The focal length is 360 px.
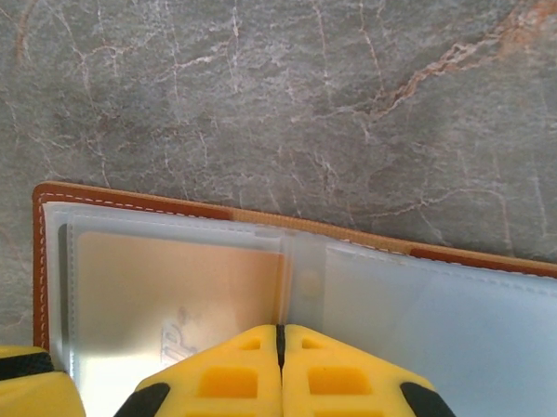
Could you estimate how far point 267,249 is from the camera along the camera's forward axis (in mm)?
89

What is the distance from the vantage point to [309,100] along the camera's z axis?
0.274ft

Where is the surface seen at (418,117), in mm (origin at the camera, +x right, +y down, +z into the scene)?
(31, -20, 79)

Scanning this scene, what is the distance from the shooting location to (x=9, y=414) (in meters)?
0.07

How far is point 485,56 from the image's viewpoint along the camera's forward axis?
0.240ft

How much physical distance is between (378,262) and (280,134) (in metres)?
0.04

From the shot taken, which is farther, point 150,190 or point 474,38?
point 150,190

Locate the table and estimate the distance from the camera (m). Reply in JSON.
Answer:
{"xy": [262, 79], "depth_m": 0.085}

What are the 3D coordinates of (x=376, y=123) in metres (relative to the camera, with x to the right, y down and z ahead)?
(0.022, -0.019, 0.081)

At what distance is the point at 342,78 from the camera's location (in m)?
0.08

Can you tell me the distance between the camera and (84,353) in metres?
0.11

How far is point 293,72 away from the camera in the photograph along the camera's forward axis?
0.08 meters

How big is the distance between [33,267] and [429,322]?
0.380 feet

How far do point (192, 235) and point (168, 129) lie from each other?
0.03 meters

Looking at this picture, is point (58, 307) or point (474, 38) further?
point (58, 307)

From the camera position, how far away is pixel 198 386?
0.07 metres

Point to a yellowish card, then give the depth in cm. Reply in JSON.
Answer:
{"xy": [169, 283], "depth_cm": 9.6}

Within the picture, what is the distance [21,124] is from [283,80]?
77mm

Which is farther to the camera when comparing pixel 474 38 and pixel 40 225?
pixel 40 225
